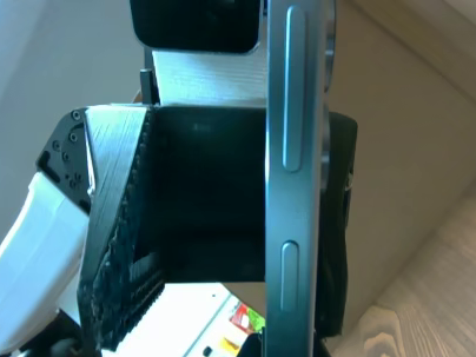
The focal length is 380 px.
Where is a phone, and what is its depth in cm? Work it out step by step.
Location: (190, 25)
Opposite edges: (134, 27), (258, 27)
Size in the image = 258 - 134 = 124 px
Real size ≈ 4.2 cm
Distance = focal length * real size / size in the image = 380 * 4.2 / 124 = 12.9 cm
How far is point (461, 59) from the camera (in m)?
0.774
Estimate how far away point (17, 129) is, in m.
2.290
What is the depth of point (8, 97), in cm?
225.5
